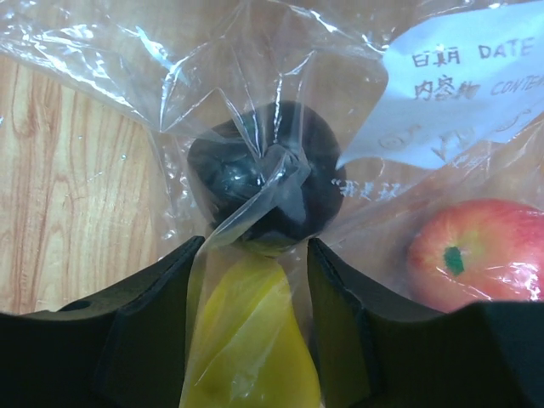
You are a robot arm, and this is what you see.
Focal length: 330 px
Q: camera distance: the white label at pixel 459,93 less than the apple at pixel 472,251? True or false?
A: True.
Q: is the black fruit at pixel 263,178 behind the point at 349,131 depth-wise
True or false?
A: False.
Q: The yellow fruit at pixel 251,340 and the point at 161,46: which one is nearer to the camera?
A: The yellow fruit at pixel 251,340.
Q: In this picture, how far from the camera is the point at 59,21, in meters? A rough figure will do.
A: 0.14 m.
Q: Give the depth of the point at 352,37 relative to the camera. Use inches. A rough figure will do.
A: 7 in.
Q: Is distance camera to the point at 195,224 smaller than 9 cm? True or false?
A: False.
